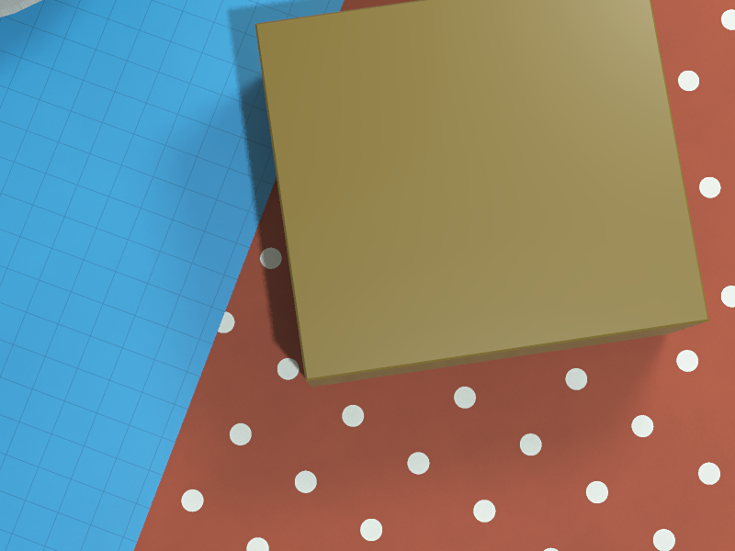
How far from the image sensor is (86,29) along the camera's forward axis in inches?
22.34

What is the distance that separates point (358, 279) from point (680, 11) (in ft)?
0.677

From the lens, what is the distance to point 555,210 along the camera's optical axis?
489mm

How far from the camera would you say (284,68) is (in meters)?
0.496

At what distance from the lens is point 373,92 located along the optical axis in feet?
1.624

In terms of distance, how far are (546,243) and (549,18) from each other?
0.295ft

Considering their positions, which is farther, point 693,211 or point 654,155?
point 693,211

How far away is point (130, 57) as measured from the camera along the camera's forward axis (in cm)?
56.6

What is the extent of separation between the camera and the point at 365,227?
19.23 inches

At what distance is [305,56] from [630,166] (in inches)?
5.29

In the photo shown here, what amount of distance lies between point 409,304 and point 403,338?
0.52 inches

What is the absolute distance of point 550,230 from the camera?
488 mm

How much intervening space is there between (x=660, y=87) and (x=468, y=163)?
0.267ft

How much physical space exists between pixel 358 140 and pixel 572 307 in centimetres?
10.5

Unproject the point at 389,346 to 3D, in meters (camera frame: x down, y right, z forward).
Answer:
(0.027, 0.008, 0.483)

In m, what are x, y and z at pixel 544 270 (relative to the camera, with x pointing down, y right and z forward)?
(-0.002, 0.068, 0.487)

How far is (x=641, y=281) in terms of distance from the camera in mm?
486

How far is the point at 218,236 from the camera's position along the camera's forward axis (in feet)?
1.825

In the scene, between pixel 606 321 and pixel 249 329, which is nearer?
pixel 606 321

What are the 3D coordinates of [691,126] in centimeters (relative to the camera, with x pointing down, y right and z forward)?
(-6.7, 14.5, 56.4)
